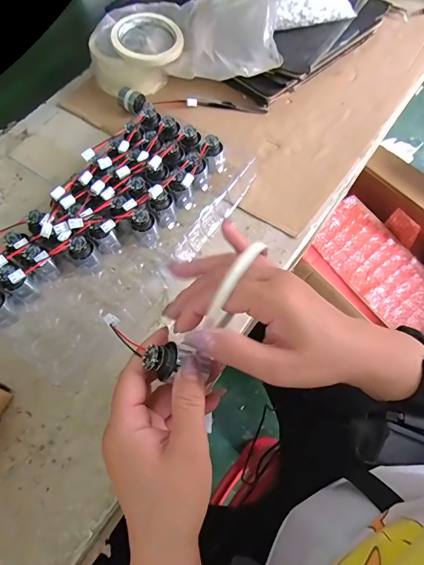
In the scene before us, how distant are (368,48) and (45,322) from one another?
60.5 cm

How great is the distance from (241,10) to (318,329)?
0.384m

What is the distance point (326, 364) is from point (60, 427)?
10.06 inches

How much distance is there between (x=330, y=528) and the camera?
1.141 ft

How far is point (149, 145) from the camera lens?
0.457 meters

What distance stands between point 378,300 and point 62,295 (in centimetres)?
76.2

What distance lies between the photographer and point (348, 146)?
0.487m

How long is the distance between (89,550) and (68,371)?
15.3 centimetres

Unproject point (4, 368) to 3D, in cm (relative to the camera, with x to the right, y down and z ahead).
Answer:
(-21.0, 8.7, 37.8)

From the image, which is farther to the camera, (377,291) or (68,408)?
(377,291)

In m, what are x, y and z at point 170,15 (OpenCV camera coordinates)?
(-0.058, -0.374, 0.526)

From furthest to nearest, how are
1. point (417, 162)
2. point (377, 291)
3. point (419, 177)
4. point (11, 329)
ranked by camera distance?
point (417, 162) → point (419, 177) → point (377, 291) → point (11, 329)

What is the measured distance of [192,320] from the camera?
249 millimetres

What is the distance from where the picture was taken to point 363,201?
3.430ft

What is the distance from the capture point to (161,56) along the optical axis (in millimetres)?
498

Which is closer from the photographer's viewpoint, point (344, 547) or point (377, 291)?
point (344, 547)

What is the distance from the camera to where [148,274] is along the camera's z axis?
16.50 inches

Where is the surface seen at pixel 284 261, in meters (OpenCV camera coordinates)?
(0.081, -0.023, 0.418)

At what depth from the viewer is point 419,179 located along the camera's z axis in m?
1.014

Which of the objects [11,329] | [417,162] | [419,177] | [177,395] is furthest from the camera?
[417,162]

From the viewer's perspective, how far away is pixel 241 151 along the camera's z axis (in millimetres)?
487

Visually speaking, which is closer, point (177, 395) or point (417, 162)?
point (177, 395)

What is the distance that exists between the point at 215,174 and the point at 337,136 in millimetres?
178
